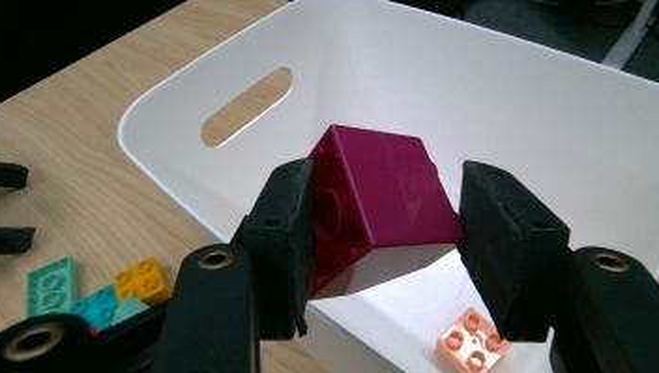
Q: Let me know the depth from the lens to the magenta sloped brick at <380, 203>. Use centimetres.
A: 9.2
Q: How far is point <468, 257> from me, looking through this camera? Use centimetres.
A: 9.4
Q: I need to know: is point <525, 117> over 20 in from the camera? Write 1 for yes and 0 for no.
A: 0
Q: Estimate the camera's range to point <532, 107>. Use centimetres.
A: 23.4
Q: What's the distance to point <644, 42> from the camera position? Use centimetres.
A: 143.0
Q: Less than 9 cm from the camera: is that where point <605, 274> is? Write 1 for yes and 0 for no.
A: 1
